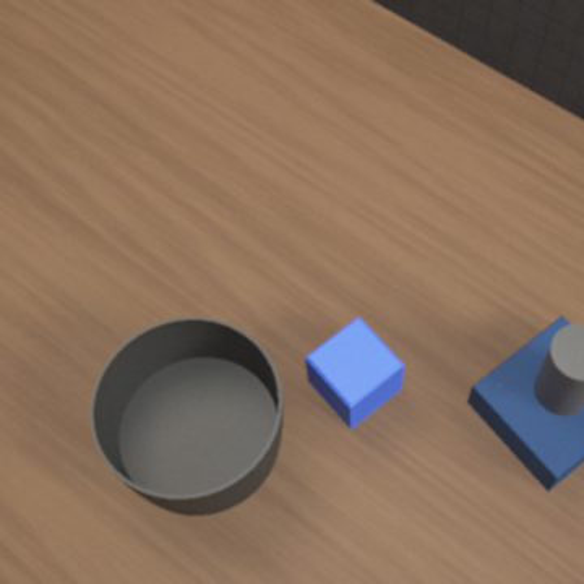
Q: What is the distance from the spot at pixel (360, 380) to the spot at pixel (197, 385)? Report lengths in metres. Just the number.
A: 0.087
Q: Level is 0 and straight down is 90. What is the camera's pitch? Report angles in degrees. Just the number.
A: 63
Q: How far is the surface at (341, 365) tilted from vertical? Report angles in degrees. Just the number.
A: 90
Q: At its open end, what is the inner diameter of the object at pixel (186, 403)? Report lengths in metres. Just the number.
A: 0.085
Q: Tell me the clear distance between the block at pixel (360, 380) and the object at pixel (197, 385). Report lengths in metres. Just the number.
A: 0.017
